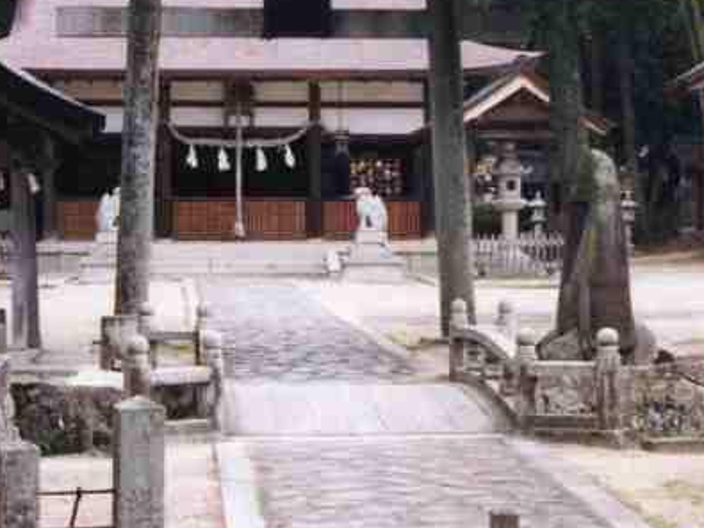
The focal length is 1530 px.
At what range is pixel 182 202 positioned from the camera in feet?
133

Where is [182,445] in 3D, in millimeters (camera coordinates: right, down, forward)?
(-1447, 1542, 13194)

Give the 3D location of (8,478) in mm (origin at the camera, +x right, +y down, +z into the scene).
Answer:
(-1442, 897, 6487)

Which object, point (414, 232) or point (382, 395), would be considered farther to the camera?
point (414, 232)

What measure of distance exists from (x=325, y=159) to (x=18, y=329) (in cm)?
2471

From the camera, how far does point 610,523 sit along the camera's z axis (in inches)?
386

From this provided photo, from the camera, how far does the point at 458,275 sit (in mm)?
18938

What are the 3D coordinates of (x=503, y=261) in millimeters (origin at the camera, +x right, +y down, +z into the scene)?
(3546, -69, 35683)

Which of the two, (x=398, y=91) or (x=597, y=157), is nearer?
(x=597, y=157)

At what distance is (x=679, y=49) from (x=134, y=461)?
4050 centimetres

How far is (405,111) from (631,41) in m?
8.72

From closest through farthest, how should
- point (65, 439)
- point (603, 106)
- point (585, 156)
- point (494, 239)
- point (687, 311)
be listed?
1. point (65, 439)
2. point (585, 156)
3. point (687, 311)
4. point (494, 239)
5. point (603, 106)

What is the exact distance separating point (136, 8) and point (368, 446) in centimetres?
756

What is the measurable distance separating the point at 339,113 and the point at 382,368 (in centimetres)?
2401

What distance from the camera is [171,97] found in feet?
131

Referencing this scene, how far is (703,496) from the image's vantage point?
10745 millimetres

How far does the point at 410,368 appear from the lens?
17.3m

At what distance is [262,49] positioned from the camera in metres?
39.8

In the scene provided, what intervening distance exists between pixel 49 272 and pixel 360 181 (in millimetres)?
9491

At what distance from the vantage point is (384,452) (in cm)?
1254

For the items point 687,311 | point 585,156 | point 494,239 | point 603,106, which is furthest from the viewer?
point 603,106

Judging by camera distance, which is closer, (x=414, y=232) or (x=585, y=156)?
(x=585, y=156)

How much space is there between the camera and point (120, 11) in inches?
1571
